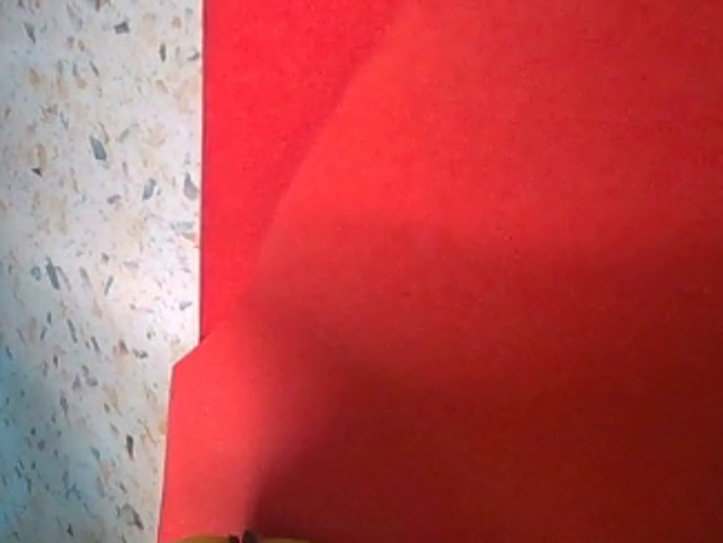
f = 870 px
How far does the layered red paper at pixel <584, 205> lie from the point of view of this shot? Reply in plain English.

The camera sees the layered red paper at pixel <584, 205> at a depth of 63 mm.

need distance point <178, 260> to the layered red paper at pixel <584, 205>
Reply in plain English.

The straight-line distance between point <178, 260> and the layered red paper at pixel <584, 205> is 56 mm.

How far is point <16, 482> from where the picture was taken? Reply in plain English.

Seen from the camera, point <16, 482> lies at a depth of 157 mm.

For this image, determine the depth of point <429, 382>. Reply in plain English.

By my estimate, point <429, 382> is 75 mm from the camera.

